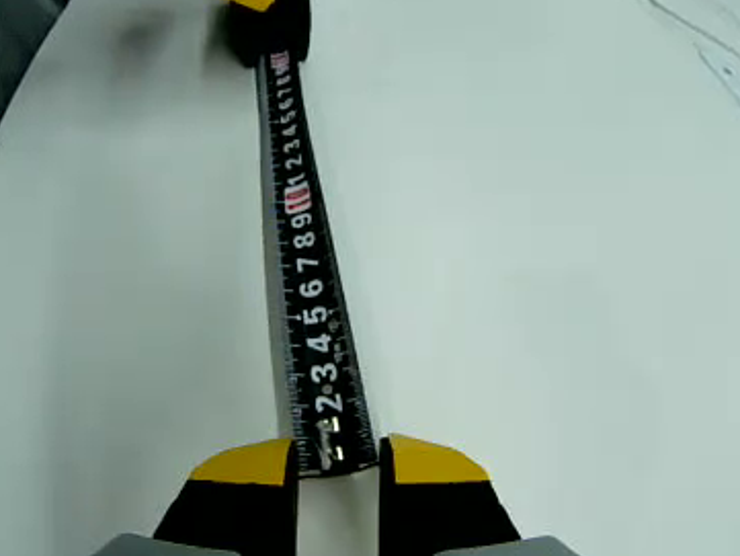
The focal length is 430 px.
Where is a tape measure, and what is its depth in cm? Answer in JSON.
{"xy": [308, 314], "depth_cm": 14.8}
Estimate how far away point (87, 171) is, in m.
0.193
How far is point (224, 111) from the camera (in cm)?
21.2
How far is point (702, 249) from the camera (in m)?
0.164
